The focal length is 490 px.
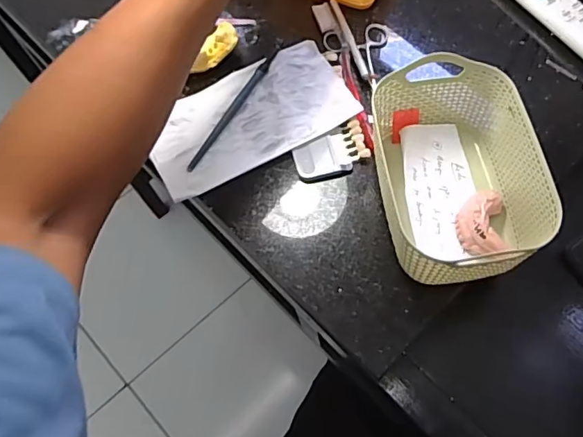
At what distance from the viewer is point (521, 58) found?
0.477m

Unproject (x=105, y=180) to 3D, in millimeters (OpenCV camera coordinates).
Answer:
(-110, -23, 324)

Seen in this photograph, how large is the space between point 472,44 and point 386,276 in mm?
274

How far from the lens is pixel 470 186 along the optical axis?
42.0 centimetres

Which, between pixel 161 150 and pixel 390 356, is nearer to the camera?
pixel 390 356

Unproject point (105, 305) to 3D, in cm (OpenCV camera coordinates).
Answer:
(-42.6, 20.5, 126.4)

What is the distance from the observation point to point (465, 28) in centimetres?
50.7

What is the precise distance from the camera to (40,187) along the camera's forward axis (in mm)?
292

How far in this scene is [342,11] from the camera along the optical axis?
20.47 inches

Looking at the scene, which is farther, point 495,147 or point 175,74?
point 495,147

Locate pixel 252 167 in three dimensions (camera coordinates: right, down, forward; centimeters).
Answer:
(-3.2, -4.6, 45.1)

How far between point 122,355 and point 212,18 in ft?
3.605

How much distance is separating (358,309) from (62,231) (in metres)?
0.211

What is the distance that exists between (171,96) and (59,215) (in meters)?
0.105

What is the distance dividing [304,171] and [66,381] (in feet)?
0.811

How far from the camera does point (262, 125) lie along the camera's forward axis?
46.9 centimetres

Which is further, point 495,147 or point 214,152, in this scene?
point 214,152

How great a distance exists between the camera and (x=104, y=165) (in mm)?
317

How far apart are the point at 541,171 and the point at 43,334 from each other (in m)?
0.324

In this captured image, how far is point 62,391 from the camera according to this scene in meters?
0.252

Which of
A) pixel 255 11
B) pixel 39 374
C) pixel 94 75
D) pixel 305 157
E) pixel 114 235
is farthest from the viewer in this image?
pixel 114 235

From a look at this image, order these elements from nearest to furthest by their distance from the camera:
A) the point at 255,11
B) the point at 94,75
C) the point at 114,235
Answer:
1. the point at 94,75
2. the point at 255,11
3. the point at 114,235

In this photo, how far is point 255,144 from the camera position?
1.514ft
